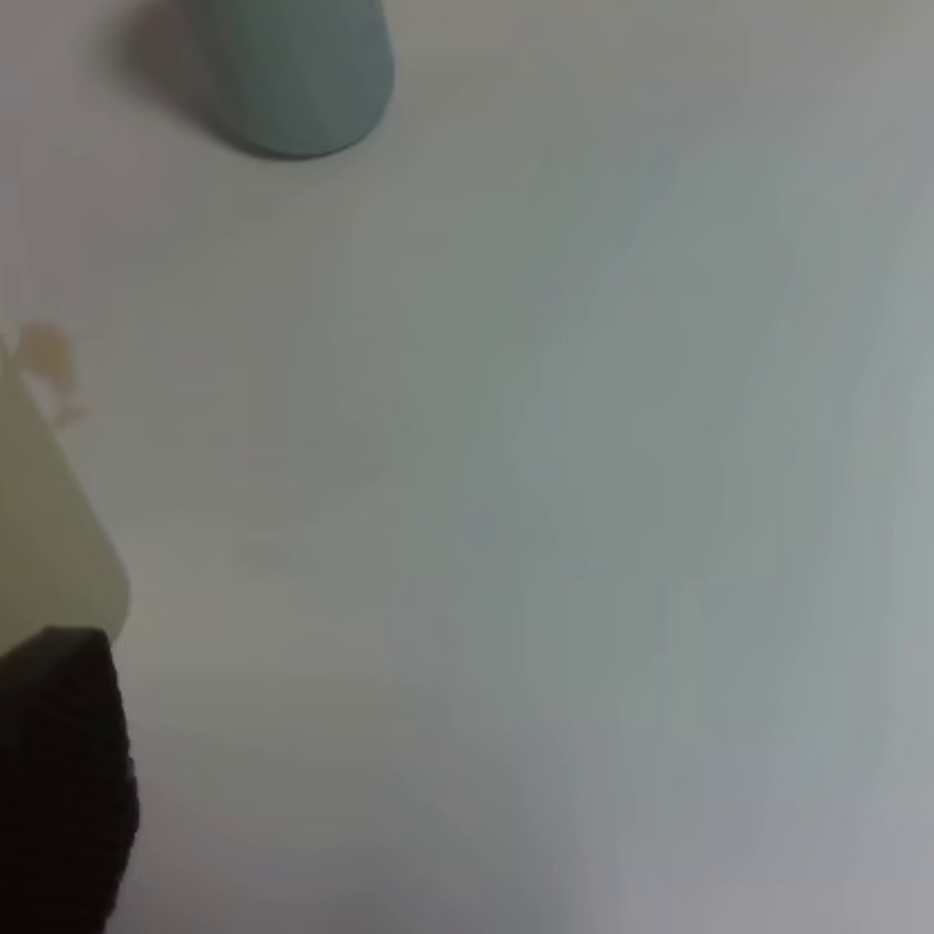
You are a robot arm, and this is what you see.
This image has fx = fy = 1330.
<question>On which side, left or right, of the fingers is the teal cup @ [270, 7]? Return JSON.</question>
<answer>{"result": "left"}</answer>
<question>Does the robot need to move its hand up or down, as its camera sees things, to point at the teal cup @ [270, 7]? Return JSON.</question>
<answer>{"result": "up"}</answer>
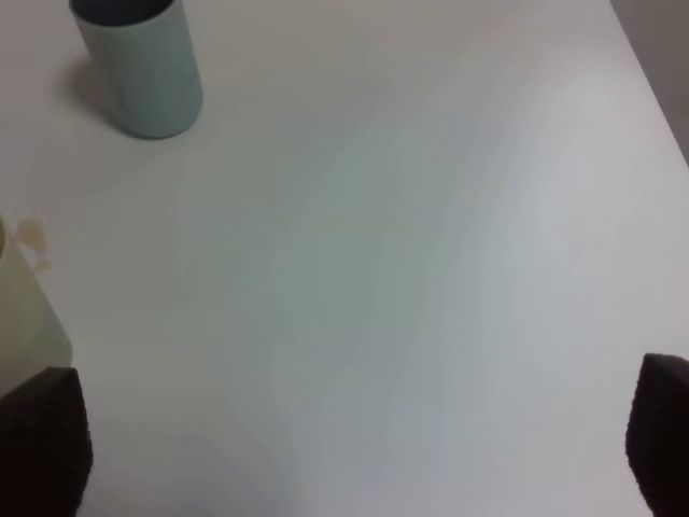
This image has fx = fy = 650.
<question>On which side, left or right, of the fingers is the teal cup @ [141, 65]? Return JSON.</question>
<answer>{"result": "left"}</answer>
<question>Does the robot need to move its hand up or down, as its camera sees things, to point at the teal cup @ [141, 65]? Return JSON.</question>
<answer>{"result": "up"}</answer>
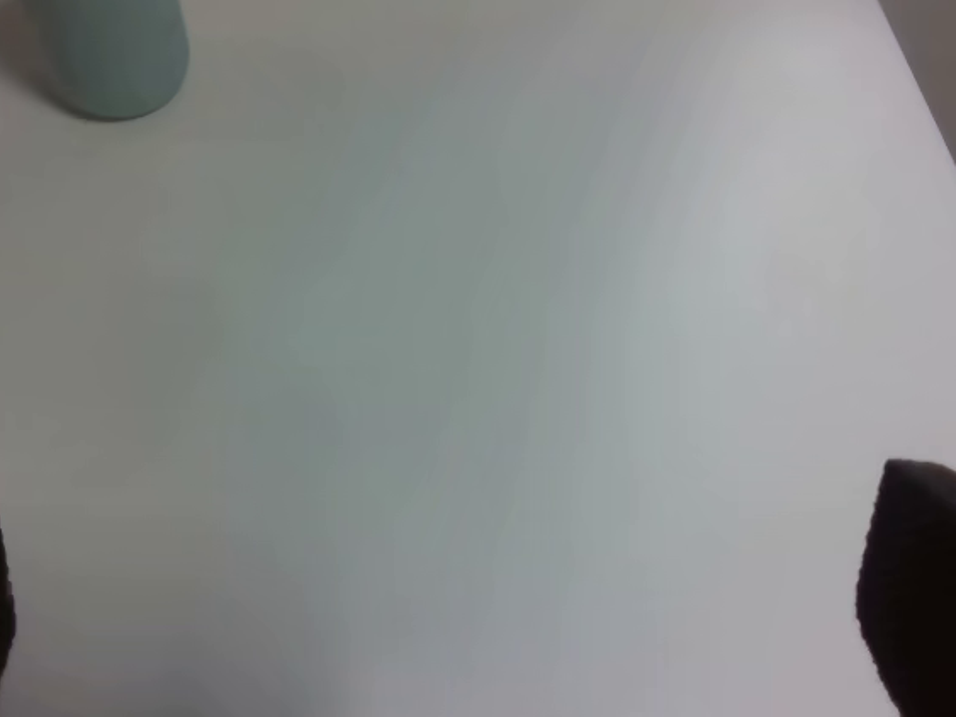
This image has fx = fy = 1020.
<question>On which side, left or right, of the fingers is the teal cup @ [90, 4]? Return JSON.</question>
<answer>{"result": "left"}</answer>
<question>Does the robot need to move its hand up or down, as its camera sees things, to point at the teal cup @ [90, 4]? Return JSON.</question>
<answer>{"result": "up"}</answer>
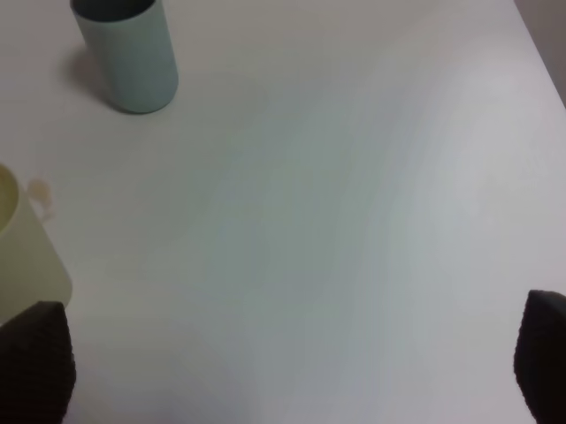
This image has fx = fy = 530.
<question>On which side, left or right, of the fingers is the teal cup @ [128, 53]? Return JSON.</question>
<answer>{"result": "left"}</answer>
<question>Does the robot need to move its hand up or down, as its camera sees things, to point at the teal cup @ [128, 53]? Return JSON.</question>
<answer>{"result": "up"}</answer>
